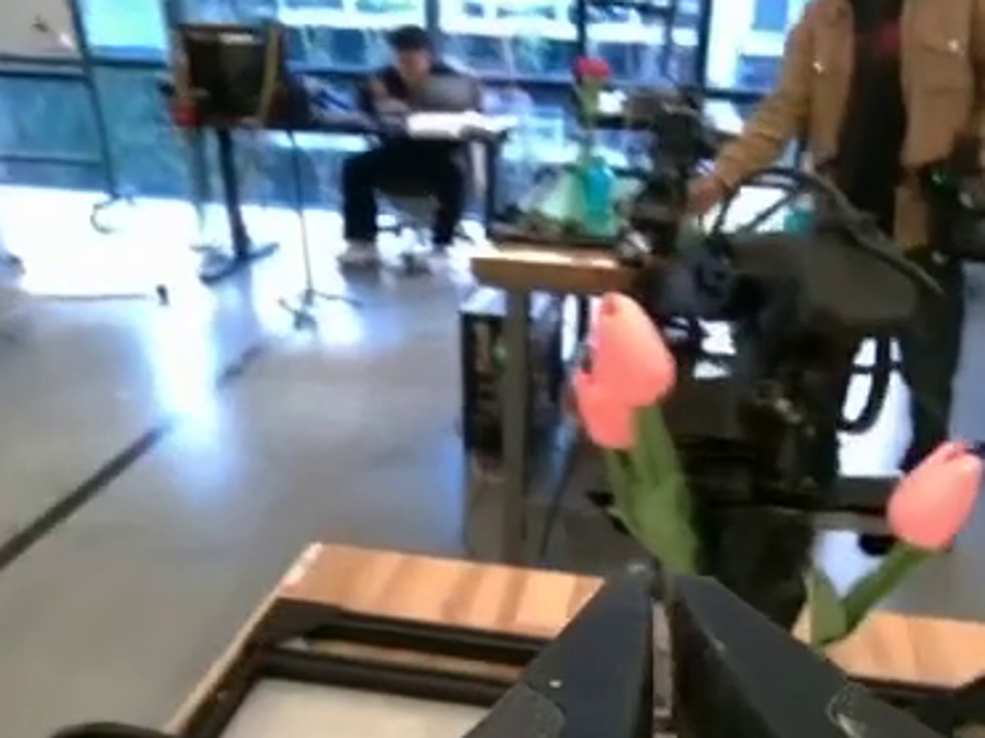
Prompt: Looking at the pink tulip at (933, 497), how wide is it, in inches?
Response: Something like 1.2 in.

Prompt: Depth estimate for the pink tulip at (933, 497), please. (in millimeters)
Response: Roughly 397 mm.

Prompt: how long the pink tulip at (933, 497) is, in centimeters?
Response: It's 5.2 cm long.

